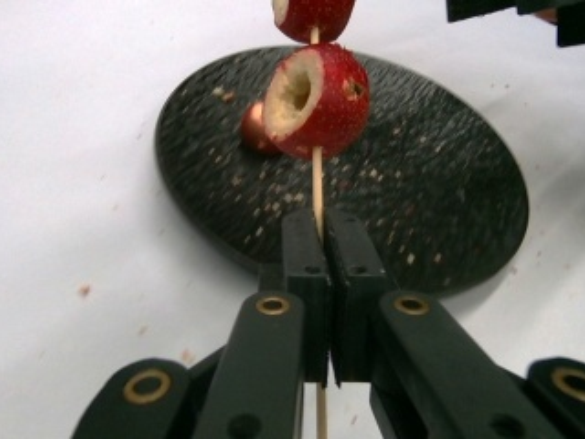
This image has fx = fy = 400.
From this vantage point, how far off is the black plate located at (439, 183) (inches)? 9.2
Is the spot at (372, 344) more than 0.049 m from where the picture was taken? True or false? True.
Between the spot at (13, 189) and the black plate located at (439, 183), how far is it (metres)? 0.231
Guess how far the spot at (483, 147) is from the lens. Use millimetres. 251
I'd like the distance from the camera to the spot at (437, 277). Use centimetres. 17.8
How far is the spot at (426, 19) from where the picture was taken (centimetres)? 42.0
